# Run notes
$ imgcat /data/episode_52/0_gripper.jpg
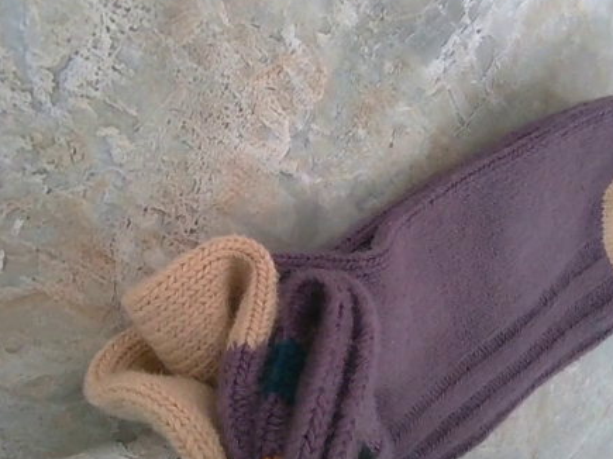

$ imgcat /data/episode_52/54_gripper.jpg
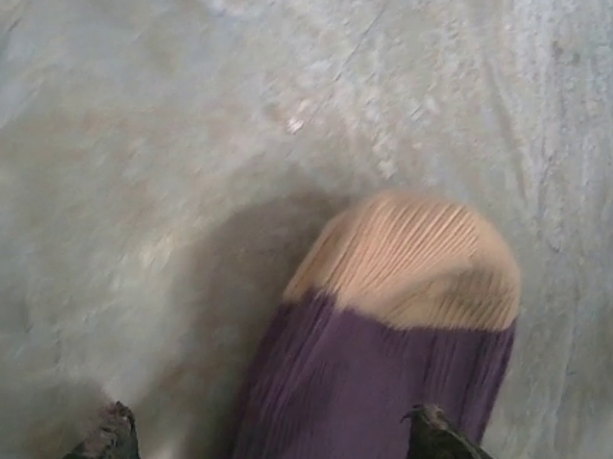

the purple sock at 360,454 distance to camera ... 12.4 cm
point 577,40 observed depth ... 19.6 cm
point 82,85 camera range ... 8.8 cm
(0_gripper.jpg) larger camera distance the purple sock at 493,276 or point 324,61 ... the purple sock at 493,276
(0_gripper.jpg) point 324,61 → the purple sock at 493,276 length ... 7.1 cm
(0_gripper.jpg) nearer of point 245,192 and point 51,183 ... point 51,183
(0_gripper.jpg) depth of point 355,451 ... 7.4 cm
